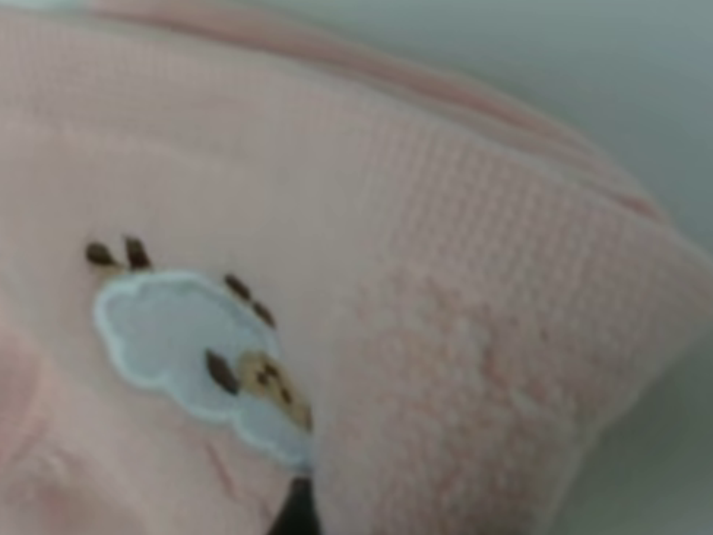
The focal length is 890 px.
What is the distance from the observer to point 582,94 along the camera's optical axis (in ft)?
0.482

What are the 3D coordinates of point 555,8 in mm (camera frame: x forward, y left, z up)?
(147, -32, 42)

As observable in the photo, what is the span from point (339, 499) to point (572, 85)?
83mm

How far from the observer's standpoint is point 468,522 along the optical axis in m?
0.099

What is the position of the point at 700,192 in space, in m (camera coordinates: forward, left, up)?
(0.141, -0.054, 0.012)

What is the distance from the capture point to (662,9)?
142mm

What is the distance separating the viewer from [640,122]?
0.472 ft

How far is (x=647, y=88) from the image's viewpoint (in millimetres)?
143

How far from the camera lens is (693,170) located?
142 mm

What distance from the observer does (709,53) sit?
5.50 inches

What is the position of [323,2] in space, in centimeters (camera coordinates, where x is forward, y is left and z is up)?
(16.0, 0.6, 4.7)

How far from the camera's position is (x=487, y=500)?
0.314 feet

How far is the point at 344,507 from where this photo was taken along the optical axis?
0.319 ft
